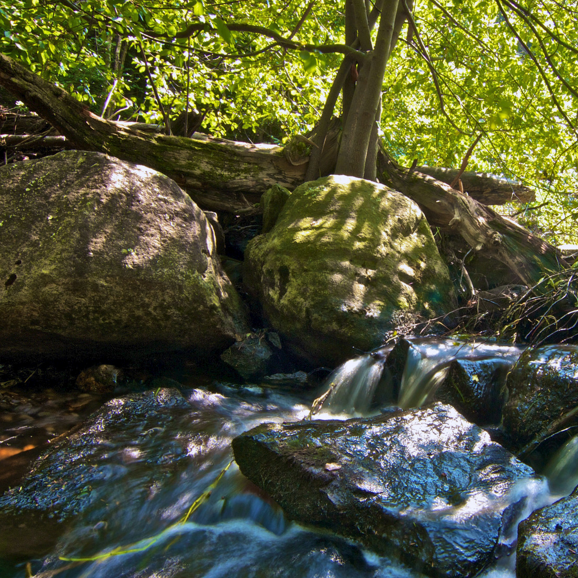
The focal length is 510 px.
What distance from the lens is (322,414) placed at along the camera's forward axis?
15.0 feet

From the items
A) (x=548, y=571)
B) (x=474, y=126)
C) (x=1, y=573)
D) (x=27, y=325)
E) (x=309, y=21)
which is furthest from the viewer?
(x=309, y=21)

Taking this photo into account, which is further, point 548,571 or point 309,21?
point 309,21

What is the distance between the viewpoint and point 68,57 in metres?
7.15

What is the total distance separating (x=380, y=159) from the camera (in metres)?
8.16

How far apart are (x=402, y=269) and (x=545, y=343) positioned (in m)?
1.60

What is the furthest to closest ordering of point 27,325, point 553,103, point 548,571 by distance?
point 553,103, point 27,325, point 548,571

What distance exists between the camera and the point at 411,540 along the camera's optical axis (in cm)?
252

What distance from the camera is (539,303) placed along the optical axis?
5741mm

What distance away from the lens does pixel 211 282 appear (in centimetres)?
512

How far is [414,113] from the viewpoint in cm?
1013

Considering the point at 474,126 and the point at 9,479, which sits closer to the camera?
the point at 9,479

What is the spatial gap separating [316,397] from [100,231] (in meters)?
2.60

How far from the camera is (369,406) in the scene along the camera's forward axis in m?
4.59

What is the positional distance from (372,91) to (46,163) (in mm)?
4268

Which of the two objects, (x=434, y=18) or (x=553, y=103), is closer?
(x=553, y=103)

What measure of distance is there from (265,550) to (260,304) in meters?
3.34

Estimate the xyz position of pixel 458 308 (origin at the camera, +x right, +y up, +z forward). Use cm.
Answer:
(187, -22, 583)

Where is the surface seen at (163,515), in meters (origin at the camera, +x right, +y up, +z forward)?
(-0.78, -1.41, 3.08)

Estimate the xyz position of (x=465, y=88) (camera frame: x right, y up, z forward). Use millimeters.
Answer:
(2529, 2870, 7679)

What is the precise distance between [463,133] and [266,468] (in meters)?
5.46

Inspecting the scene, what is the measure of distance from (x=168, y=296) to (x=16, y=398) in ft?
5.37

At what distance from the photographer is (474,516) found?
8.74 feet
